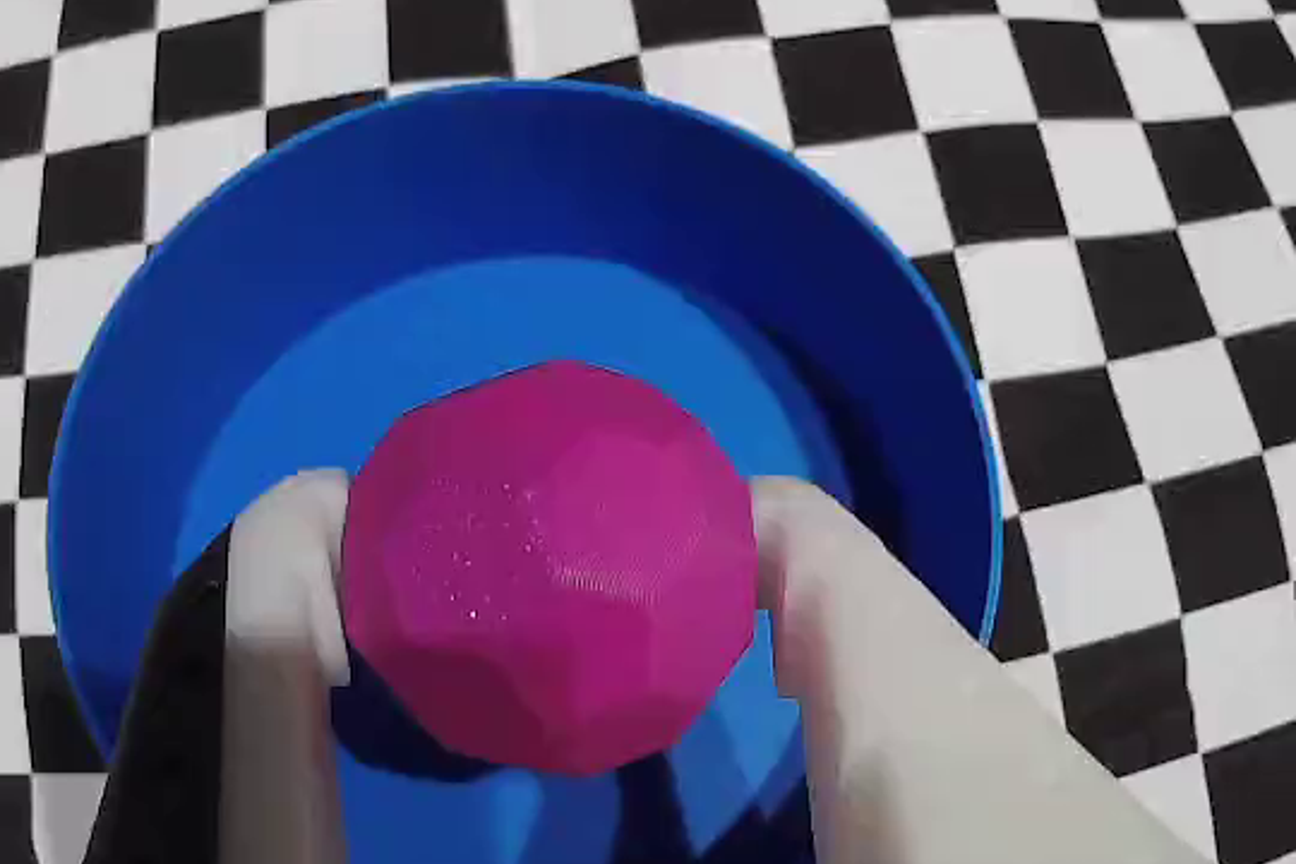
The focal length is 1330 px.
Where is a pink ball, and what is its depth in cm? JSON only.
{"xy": [553, 548], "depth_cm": 9.8}
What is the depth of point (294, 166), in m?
0.151
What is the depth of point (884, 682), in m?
0.086
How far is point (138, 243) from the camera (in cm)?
19.3
